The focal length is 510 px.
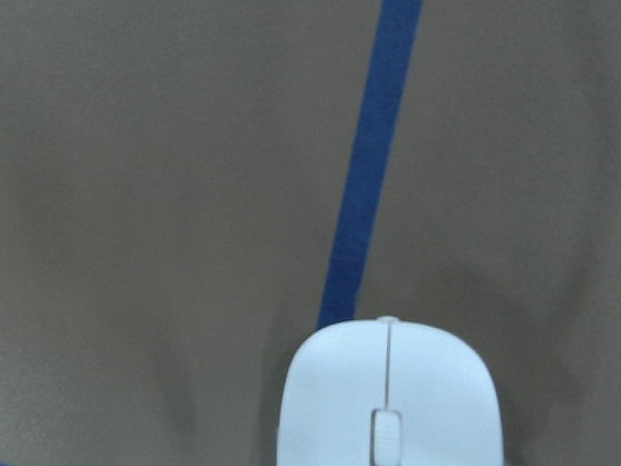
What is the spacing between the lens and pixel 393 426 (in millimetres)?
127

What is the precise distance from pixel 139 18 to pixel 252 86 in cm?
3.8

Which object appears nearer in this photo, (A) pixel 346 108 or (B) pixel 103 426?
(A) pixel 346 108

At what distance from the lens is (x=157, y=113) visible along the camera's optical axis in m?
0.152

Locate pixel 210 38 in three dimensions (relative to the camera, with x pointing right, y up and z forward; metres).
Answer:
(-0.028, 0.054, 0.144)

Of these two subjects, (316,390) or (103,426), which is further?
(103,426)

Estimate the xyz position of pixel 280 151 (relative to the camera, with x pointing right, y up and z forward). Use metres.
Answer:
(-0.009, 0.023, 0.146)

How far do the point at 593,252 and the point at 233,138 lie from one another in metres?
0.102

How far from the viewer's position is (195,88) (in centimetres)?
14.8

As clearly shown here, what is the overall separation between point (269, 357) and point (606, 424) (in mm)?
97

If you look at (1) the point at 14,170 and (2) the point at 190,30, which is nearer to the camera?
(2) the point at 190,30

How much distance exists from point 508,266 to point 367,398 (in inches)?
2.04

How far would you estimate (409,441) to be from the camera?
0.413 ft

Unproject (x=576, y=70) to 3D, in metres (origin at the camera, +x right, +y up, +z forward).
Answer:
(0.066, 0.040, 0.126)

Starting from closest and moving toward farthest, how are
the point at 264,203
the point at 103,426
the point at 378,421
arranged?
the point at 378,421 → the point at 264,203 → the point at 103,426

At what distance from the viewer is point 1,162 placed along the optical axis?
0.166 metres

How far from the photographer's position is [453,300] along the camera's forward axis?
14.2 cm

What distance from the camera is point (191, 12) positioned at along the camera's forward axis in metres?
0.144

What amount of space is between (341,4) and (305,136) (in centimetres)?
3.5

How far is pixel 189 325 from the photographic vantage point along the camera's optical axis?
0.530 ft

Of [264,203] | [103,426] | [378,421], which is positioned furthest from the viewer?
[103,426]

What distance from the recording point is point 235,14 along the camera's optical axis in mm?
142

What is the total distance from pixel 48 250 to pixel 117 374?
47mm
